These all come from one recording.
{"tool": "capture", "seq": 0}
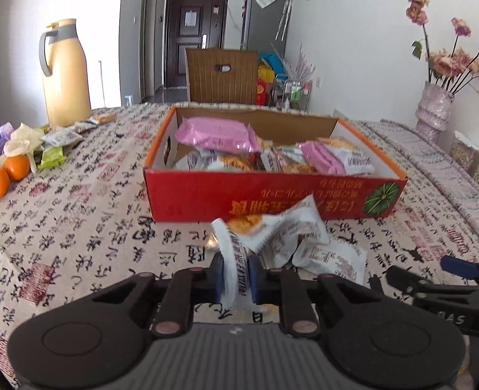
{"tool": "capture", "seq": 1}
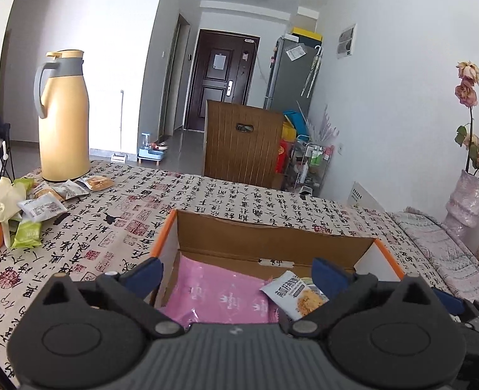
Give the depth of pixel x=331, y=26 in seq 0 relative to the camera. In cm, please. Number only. 141.7
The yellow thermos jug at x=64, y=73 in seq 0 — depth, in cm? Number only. 42.1
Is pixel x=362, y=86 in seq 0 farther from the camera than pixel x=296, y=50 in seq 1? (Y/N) N
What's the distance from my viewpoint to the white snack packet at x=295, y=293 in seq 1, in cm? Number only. 20.1
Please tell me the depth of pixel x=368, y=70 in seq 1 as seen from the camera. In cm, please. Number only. 139.4
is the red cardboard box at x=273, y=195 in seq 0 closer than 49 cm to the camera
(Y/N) Y
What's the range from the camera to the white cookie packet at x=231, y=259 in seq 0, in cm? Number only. 12.1
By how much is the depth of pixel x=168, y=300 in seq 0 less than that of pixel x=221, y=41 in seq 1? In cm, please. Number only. 381.1
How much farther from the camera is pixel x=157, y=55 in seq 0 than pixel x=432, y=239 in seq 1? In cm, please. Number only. 302.7
